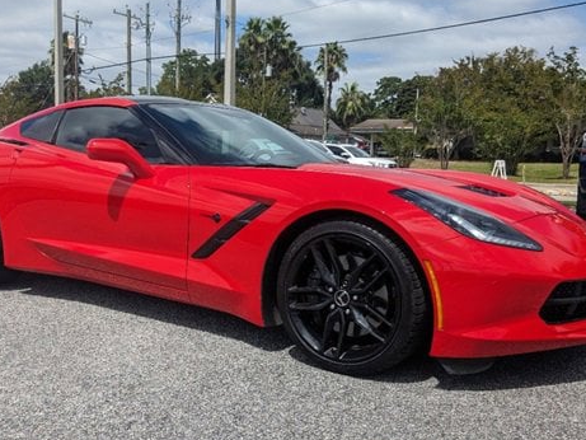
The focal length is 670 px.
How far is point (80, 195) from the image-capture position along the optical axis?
151 inches

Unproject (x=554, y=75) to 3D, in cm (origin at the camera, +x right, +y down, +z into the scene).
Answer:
(982, -540, 2558)

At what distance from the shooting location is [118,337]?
352 cm

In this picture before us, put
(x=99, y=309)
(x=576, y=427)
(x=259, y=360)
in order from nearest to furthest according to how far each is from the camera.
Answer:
(x=576, y=427)
(x=259, y=360)
(x=99, y=309)

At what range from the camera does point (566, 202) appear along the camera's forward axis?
41.3 ft

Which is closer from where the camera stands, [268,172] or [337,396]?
[337,396]

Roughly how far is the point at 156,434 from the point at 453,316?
1253 mm

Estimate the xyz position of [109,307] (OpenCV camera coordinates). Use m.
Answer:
(-1.14, 0.54, 4.14)

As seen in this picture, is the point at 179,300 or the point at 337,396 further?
the point at 179,300

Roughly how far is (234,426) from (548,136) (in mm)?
30527

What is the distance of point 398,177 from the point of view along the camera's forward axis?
3.20 meters

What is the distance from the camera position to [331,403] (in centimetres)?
269

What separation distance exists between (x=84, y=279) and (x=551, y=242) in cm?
259

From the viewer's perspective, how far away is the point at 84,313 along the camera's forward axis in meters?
3.99

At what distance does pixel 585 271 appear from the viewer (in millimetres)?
2840

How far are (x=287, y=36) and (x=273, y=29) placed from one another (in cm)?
227

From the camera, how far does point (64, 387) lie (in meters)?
2.83

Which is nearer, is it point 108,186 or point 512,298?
point 512,298

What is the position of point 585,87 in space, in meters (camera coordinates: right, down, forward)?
(10.62, -4.81, 24.79)

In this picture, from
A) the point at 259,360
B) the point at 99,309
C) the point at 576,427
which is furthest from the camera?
the point at 99,309

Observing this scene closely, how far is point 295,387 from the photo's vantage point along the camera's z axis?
9.41 feet

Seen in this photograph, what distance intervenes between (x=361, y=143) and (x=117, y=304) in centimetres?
5741

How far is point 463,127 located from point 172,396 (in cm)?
2916
